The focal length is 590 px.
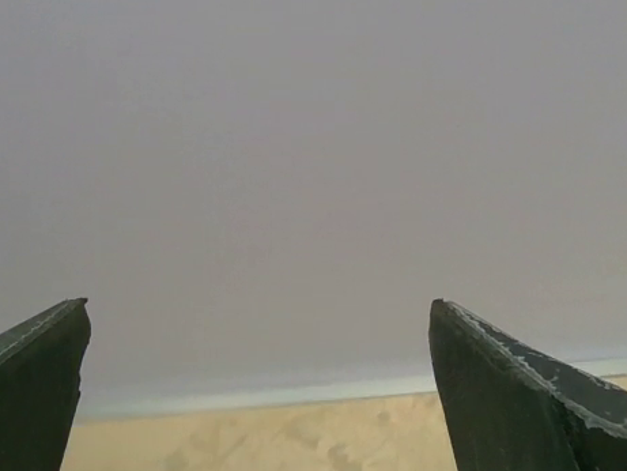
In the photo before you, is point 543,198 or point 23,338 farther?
point 543,198

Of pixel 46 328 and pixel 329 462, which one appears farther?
pixel 329 462

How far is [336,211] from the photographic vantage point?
0.54 meters

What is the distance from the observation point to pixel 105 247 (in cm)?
55.1

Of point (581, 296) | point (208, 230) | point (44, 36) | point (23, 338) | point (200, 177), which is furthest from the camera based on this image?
point (581, 296)

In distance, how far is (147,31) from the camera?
43.0cm

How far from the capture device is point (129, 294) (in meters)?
0.59

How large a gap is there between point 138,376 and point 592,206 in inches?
20.18

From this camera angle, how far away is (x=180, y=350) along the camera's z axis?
64.6 cm

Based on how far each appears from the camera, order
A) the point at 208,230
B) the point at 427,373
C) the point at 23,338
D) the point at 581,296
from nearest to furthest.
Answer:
the point at 23,338 < the point at 208,230 < the point at 581,296 < the point at 427,373

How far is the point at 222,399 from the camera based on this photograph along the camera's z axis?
669 millimetres

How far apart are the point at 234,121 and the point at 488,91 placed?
0.21 meters

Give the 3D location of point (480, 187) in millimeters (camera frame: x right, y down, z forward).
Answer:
(151, -44, 535)

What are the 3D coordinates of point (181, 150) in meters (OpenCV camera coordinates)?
(-0.113, -0.072, 0.491)

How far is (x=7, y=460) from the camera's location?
0.337ft

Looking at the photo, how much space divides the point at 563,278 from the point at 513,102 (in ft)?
0.73

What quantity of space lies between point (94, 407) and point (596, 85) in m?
0.61

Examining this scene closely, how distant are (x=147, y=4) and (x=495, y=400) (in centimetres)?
40.2

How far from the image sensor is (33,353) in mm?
113

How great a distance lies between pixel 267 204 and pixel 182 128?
10.4 centimetres

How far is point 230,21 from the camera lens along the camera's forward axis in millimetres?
428

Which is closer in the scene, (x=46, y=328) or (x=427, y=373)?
(x=46, y=328)

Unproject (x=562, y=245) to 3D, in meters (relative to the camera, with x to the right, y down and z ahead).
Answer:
(0.245, 0.010, 0.587)
